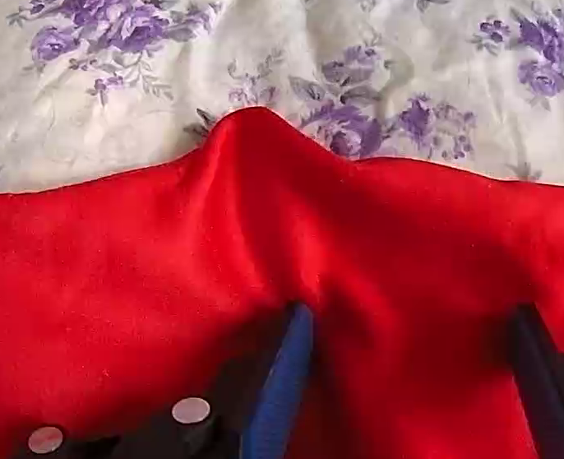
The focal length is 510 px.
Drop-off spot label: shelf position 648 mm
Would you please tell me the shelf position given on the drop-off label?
The shelf position given is 648 mm.
Which sits in front relative to the camera, the spot seen at (x=496, y=278) or pixel (x=510, y=71)?
the spot seen at (x=496, y=278)
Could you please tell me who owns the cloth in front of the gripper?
I'm sorry, but the photo can't tell me who owns the cloth.
Calculate the distance from the spot seen at (x=496, y=278) to pixel (x=494, y=325).
1.1 centimetres
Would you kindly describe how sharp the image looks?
Somewhat soft and slightly blurry.
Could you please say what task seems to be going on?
Handling or folding fabric, it seems.
